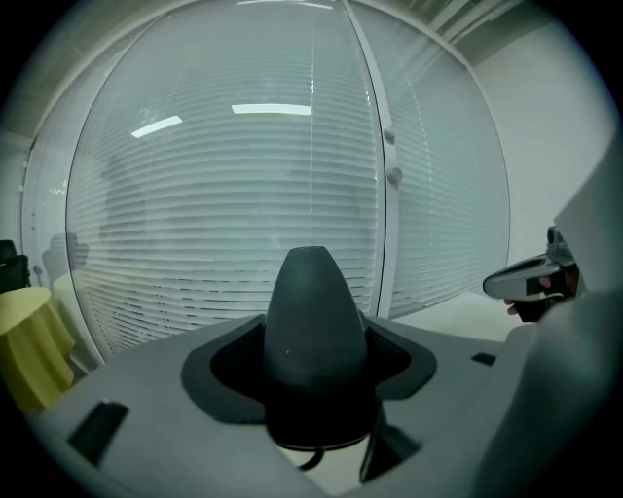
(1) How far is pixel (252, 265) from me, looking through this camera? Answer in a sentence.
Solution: Pixel (252, 265) sits about 10.5 inches away.
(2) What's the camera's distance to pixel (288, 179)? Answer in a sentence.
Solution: I'd estimate 10.1 inches.
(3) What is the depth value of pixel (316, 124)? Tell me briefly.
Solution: Estimated at 9.8 inches.
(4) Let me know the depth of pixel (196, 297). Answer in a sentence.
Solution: Its depth is about 9.9 inches.
